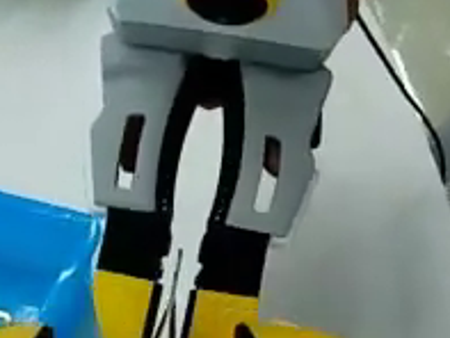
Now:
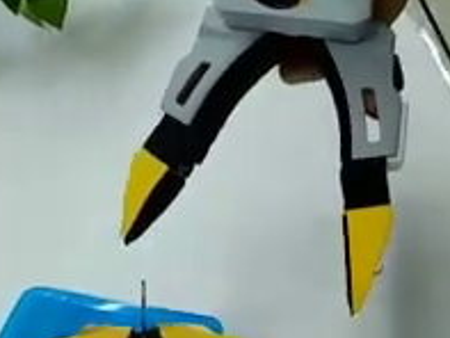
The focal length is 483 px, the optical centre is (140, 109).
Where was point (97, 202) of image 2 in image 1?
[12, 123]
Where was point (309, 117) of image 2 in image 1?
hidden
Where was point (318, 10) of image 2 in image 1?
moved
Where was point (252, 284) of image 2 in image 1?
hidden
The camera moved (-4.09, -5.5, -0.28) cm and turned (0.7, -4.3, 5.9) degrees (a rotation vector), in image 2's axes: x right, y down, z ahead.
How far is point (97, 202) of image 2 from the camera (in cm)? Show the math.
Match in image 1: (12, 123)
Lens distortion: small
Without the rotation = (12, 123) rotated by (-0.7, 4.3, -5.9) degrees = (52, 140)
Disparity in y = 140 − 202 = -62 px
Pixels from centre = 140 − 109 = 31 px
Depth = (focal length × move down − pixels from centre × move ahead) ÷ disparity = (483 × (-5.5) − 31 × (-0.28)) ÷ (-62) = (-2656.5 − (-8.68)) ÷ (-62) = -2647.82 ÷ (-62) = 42.7 cm
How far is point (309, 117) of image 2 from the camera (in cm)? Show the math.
Match in image 1: hidden, so can't triangulate
Estimated depth ≈ 50.5 cm
